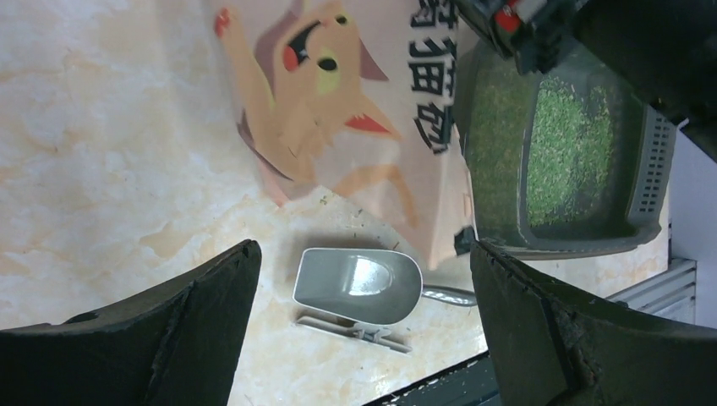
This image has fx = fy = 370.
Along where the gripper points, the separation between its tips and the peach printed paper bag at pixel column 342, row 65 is 10 centimetres.
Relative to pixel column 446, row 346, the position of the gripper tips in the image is higher.
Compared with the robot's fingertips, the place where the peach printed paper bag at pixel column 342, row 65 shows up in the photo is higher.
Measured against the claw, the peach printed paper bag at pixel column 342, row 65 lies left.
